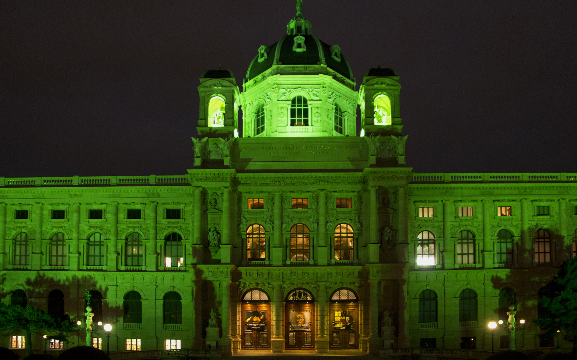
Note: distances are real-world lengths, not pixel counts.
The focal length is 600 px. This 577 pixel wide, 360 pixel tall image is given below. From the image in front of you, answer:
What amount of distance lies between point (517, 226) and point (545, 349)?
1125 cm

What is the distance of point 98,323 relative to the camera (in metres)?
47.4

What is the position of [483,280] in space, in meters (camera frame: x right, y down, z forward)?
(17.92, 9.23, 54.88)

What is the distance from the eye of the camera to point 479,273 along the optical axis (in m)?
54.8

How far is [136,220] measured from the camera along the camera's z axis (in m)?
56.2

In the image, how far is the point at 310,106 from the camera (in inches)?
2378

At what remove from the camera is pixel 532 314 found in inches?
2158

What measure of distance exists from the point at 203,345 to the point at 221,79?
23.9 meters

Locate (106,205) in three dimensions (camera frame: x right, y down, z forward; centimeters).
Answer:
(-1733, 239, 5675)

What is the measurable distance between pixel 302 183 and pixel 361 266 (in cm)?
907

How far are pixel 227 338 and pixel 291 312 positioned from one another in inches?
247

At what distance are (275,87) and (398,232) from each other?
768 inches

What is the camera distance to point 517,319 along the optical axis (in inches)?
2156

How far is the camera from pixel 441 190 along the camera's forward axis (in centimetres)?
5597

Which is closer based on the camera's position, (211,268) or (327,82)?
(211,268)

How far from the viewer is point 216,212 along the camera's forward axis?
2083 inches

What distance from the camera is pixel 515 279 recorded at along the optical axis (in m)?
55.1

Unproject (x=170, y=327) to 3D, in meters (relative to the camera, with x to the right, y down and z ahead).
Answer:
(-10.81, 13.43, 54.53)

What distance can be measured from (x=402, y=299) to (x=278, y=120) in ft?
70.2
